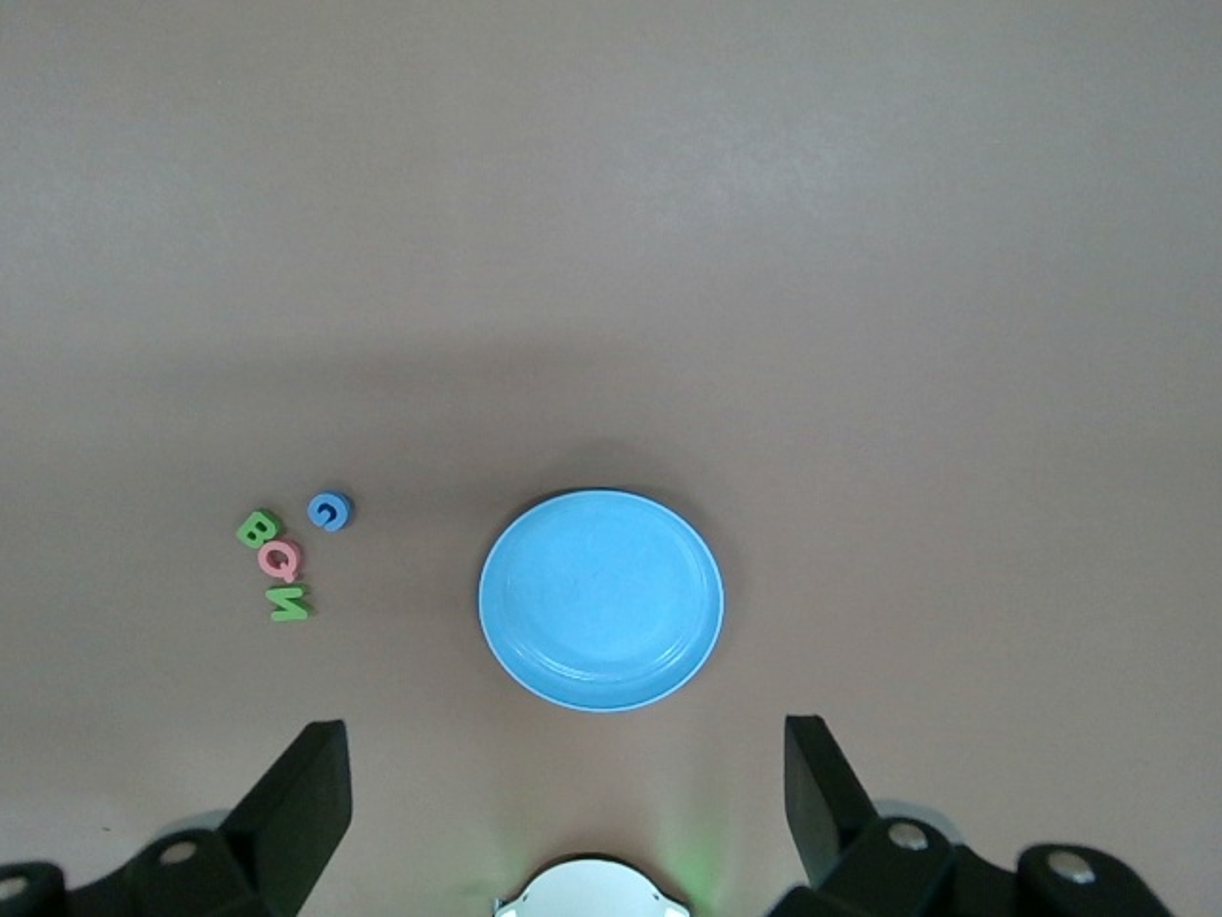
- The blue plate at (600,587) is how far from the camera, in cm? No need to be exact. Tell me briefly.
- The depth of the blue plate at (600,587) is 61 centimeters.
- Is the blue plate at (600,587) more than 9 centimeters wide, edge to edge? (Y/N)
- Y
